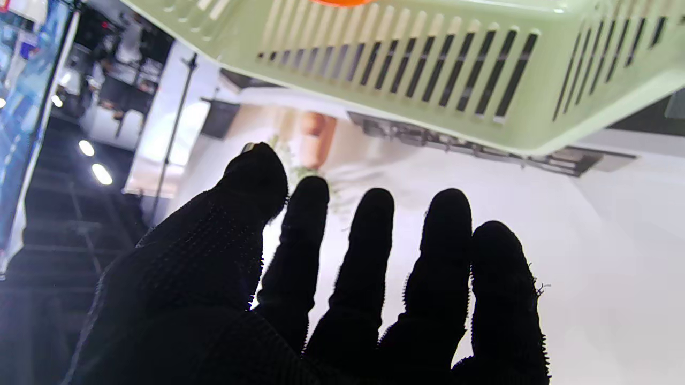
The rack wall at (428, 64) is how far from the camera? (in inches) It's roughly 13.5 in from the lens.
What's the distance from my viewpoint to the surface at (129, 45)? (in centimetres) Its depth is about 292.6 cm.
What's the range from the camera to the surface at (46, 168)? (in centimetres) Close to 383.8 cm.
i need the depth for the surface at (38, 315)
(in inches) Depth: 99.7 in.
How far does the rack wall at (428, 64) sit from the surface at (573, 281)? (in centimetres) Around 34.6 cm, point to point.
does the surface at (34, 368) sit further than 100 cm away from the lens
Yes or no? yes
